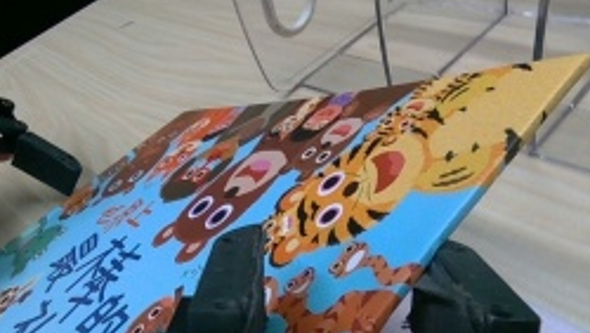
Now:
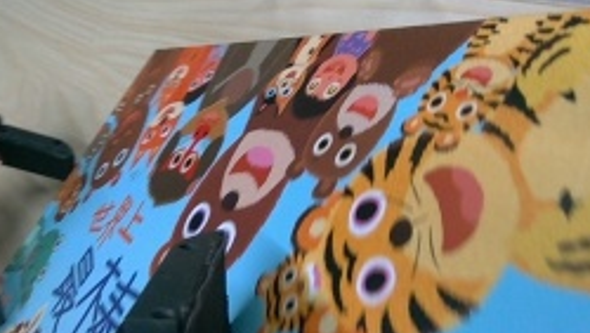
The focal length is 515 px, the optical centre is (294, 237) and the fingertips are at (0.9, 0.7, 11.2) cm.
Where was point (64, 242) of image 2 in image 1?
[67, 232]
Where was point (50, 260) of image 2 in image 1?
[50, 245]
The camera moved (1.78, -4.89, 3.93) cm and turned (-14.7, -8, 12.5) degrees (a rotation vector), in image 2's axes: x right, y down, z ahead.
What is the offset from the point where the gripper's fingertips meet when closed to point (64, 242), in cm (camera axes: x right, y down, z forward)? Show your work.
Same point in image 1: (67, 232)
Lens distortion: small
With the camera's turn undone = (67, 232) rotated by (14.7, 8, -12.5) degrees = (134, 142)
Disparity in y = 142 − 242 = -100 px
Pixels from centre = 142 − 237 = -95 px
Depth = (focal length × move down − pixels from centre × move ahead) / disparity = (515 × (-4.89) − (-95) × 3.93) / (-100) = (-2518.35 − (-373.35)) / (-100) = -2145 / (-100) = 21.4 cm
Right of the camera = (x − centre x) × depth / focal length = (64 − 294) × 21.4 / 515 = -9.6 cm
Down from the camera = (y − centre y) × depth / focal length = (242 − 237) × 21.4 / 515 = 0.2 cm
Offset = (right, down, depth) − fingertips = (-9.6, 0.2, 21.4) − (0.9, 0.7, 11.2) = (-10.5, -0.5, 10.2) cm
Between the fingers? no
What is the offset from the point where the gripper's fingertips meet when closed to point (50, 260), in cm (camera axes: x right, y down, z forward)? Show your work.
Same point in image 1: (50, 245)
Lens distortion: small
With the camera's turn undone = (50, 245) rotated by (14.7, 8, -12.5) degrees = (123, 158)
Disparity in y = 158 − 260 = -102 px
Pixels from centre = 158 − 237 = -79 px
Depth = (focal length × move down − pixels from centre × move ahead) / disparity = (515 × (-4.89) − (-79) × 3.93) / (-102) = (-2518.35 − (-310.47)) / (-102) = -2207.88 / (-102) = 21.6 cm
Right of the camera = (x − centre x) × depth / focal length = (50 − 294) × 21.6 / 515 = -10.2 cm
Down from the camera = (y − centre y) × depth / focal length = (260 − 237) × 21.6 / 515 = 1.0 cm
Offset = (right, down, depth) − fingertips = (-10.2, 1.0, 21.6) − (0.9, 0.7, 11.2) = (-11.1, 0.3, 10.4) cm
Between the fingers? no
